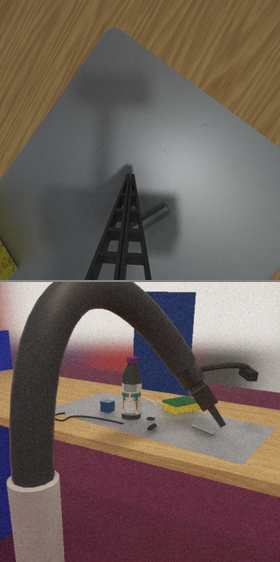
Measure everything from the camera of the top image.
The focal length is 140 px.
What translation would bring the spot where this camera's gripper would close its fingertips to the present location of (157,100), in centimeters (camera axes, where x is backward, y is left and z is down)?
(-1.0, -2.7, -7.9)

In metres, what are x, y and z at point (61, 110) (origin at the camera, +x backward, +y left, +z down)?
(-0.151, 0.085, -0.032)

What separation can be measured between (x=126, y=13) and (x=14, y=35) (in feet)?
0.41

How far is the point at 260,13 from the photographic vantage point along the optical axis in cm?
13.6

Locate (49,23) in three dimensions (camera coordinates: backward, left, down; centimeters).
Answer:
(-15.0, 9.7, -12.5)

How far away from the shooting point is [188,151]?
14.4 centimetres

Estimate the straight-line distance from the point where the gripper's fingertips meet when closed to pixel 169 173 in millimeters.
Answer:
41

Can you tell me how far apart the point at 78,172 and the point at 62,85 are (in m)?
0.10

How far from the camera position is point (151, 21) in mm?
143

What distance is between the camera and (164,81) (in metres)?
0.14

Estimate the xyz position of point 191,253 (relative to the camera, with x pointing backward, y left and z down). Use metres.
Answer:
(-0.146, -0.054, 0.119)

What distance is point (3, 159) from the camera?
15.8 centimetres

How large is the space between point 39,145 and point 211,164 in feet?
0.60

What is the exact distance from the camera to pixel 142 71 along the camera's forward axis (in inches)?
5.70

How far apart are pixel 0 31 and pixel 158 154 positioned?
0.721 ft

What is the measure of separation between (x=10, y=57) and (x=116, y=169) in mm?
171

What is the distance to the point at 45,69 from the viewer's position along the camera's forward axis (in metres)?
0.15

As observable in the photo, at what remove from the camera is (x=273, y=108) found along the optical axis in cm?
13.8

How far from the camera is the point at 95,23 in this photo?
0.483 ft

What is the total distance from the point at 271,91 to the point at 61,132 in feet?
0.71
